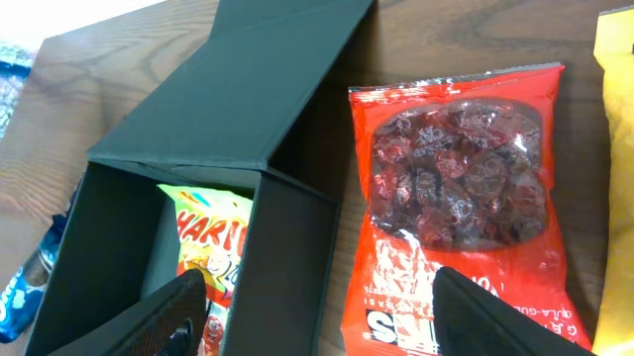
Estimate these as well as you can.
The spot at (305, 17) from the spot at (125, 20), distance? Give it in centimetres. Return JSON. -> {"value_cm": 39.2}
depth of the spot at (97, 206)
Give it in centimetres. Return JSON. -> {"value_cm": 27.1}
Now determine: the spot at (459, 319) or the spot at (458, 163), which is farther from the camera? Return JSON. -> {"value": "spot at (458, 163)"}
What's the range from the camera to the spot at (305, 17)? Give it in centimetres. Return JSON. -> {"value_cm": 27.3}
